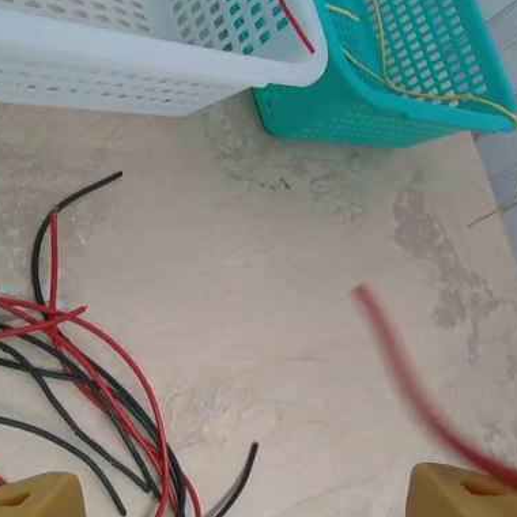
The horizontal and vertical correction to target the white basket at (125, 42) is 4.9 centimetres to the left and 7.1 centimetres up.
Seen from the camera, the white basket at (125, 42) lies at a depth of 22.4 centimetres.
